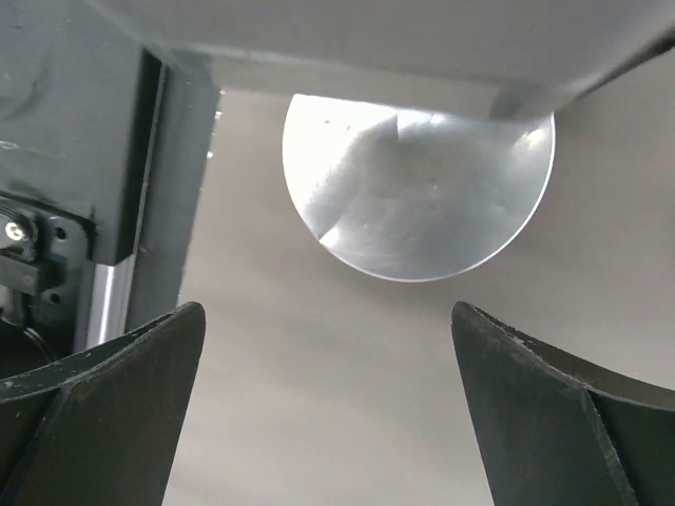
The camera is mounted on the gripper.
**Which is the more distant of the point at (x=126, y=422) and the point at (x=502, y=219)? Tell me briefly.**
Looks like the point at (x=502, y=219).

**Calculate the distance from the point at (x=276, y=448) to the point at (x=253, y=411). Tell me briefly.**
About 2.9 cm, straight-line.

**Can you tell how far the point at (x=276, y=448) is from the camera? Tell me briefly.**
Approximately 25.2 cm.

